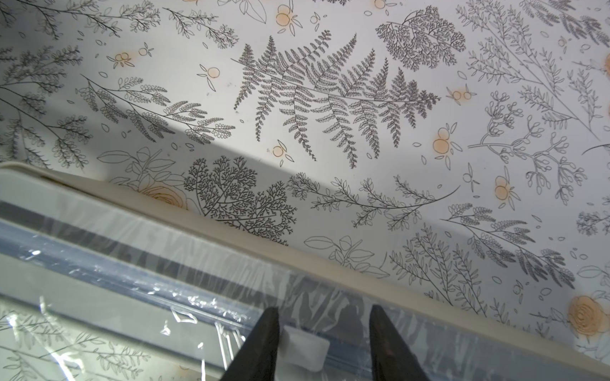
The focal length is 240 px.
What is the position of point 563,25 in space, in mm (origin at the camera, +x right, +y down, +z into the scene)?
(235, -140, 198)

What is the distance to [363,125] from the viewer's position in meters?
0.180

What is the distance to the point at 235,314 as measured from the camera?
112 millimetres

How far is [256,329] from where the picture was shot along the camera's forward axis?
3.39 inches

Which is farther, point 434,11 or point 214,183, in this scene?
point 434,11

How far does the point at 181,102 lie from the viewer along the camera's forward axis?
0.178 m

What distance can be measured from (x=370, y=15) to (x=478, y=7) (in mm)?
100

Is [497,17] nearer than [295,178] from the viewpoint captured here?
No

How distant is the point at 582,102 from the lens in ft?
0.623

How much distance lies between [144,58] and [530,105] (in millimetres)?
308

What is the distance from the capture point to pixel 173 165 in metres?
0.172

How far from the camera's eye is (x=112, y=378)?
0.513 ft

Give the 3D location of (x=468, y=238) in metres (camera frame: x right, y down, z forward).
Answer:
(0.123, 0.034, 0.173)

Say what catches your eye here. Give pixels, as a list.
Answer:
- small white slider (304, 341)
- plastic wrap (205, 275)

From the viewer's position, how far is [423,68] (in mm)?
188

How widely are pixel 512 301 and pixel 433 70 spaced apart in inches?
6.96

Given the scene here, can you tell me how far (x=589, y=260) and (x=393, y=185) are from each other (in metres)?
0.166
